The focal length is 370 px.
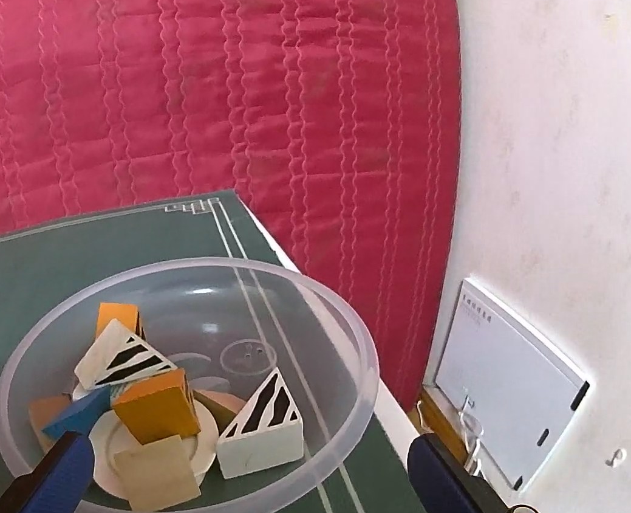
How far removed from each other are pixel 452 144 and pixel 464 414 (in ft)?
2.094

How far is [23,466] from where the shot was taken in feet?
0.347

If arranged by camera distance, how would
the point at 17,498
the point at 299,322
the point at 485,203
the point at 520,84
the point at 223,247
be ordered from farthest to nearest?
the point at 485,203
the point at 520,84
the point at 223,247
the point at 299,322
the point at 17,498

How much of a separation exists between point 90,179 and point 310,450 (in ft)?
1.847

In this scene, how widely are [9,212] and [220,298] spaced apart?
492mm

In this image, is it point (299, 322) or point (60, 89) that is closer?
point (299, 322)

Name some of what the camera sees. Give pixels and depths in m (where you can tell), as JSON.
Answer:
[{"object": "white wall", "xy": [581, 157]}, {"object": "orange block", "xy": [156, 412], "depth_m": 0.135}, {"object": "plain wooden cube", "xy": [160, 473], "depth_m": 0.120}, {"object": "bowl", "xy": [344, 339], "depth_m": 0.241}]

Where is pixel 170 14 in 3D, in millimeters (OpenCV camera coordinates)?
(-206, -409, 487)

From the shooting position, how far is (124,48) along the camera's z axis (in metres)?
0.477

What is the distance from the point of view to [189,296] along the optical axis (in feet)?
0.942

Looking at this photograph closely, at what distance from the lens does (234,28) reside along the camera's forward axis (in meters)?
0.533

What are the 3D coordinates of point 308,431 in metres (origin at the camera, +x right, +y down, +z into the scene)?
(-0.002, 0.094, 0.187)

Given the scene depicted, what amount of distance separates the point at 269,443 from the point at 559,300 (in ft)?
2.173

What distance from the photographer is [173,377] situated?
0.145m

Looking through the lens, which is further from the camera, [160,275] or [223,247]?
[223,247]

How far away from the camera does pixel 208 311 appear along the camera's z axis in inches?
11.12

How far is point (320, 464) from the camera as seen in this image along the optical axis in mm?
133

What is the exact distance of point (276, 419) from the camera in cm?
15.6
